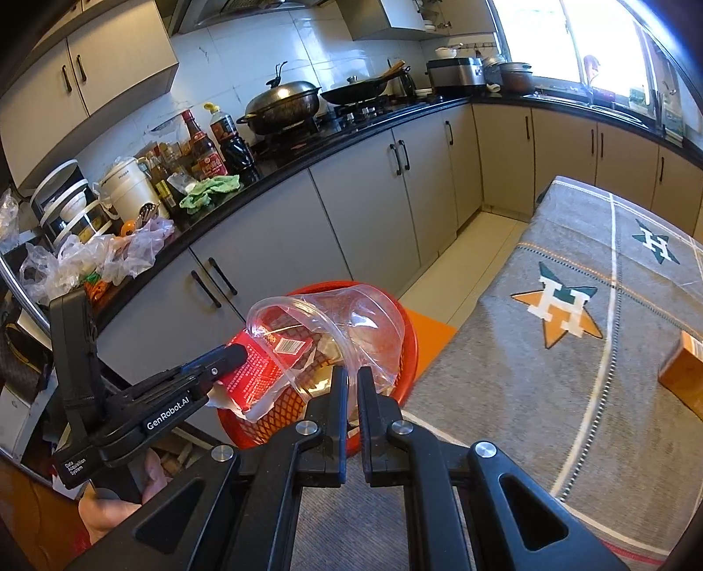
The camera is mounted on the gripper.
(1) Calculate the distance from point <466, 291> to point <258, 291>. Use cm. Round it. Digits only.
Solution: 93
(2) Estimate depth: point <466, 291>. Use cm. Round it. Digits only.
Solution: 118
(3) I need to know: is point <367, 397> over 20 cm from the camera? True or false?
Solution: False
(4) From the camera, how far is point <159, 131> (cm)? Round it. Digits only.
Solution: 71
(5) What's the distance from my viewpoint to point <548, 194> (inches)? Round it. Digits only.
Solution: 13
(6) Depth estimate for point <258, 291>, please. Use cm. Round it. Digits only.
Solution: 74
